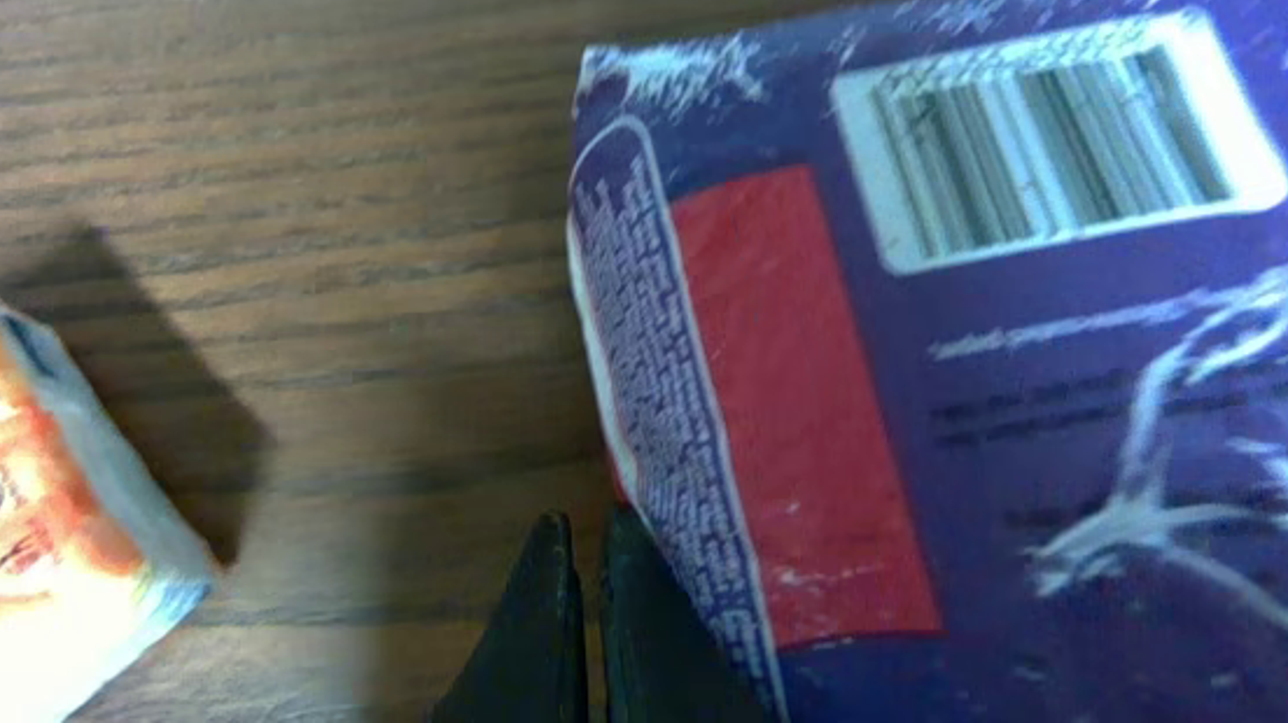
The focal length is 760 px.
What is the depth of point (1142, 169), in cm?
6.6
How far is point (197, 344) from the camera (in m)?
0.119
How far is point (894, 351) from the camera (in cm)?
6.3
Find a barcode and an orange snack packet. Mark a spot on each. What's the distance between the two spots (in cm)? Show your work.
Barcode: pixel (1055, 138), depth ≈ 6.8 cm
Orange snack packet: pixel (24, 563), depth ≈ 8.3 cm
Gap in the image plane ≈ 11.3 cm
Depth gap = 8.3 − 6.8 = 1.5 cm
Total distance = √(gap in the image plane² + depth gap²) = √(11.3² + 1.5²) = 11.4 cm
